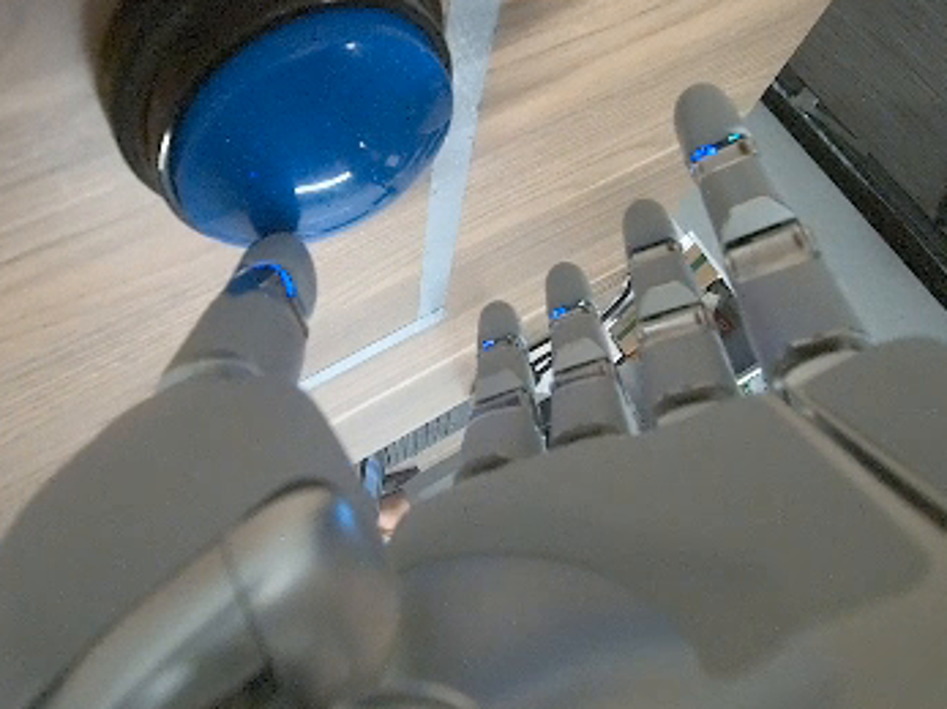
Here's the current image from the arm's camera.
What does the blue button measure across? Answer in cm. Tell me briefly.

The real width of the blue button is roughly 6.6 cm.

